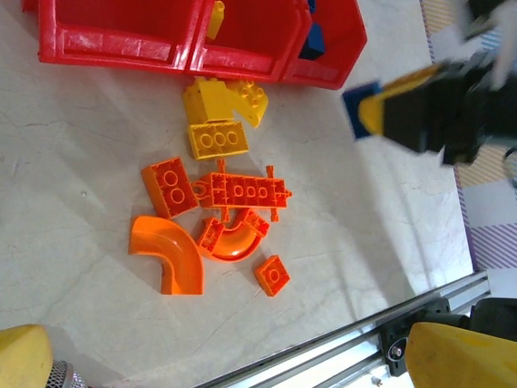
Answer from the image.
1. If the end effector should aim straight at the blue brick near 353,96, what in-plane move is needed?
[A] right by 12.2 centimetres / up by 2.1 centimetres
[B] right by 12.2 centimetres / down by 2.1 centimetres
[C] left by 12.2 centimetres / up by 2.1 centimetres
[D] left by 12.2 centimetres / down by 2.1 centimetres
A
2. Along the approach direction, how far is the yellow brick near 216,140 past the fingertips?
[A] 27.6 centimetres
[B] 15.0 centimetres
A
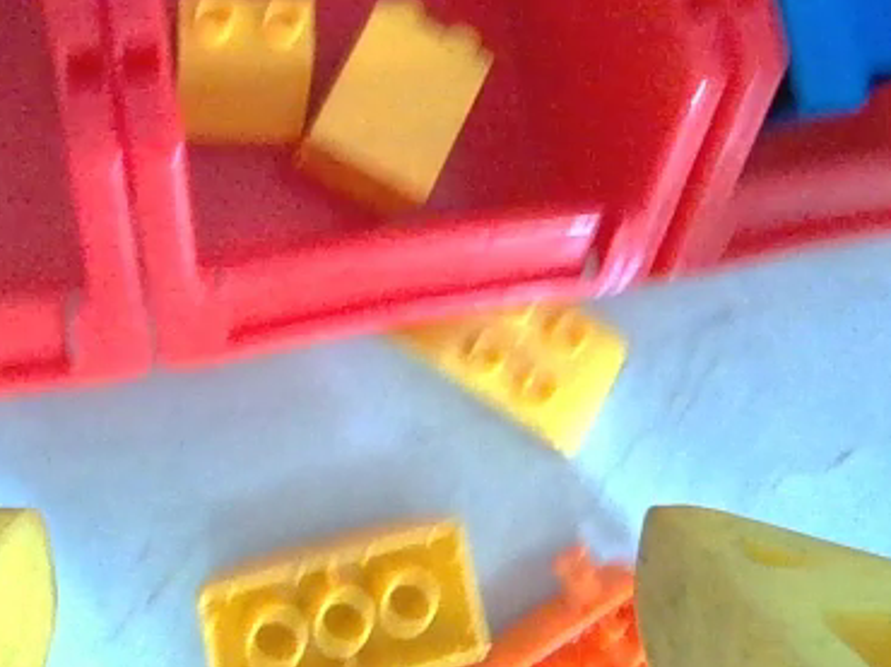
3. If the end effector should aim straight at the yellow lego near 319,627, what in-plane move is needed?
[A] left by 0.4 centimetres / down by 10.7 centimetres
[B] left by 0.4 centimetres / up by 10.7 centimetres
A
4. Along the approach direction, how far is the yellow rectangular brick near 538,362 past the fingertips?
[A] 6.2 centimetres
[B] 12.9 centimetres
B
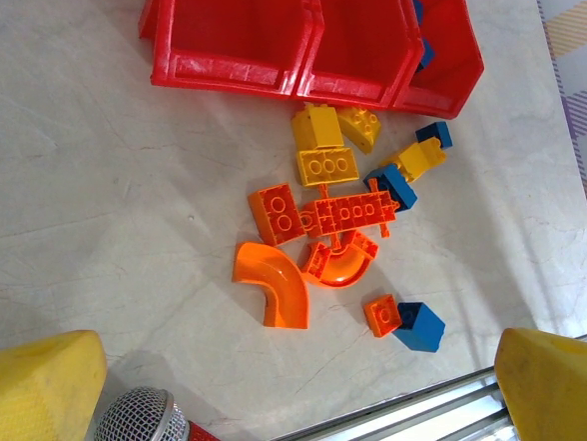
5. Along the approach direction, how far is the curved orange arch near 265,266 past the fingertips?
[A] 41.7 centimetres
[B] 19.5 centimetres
B
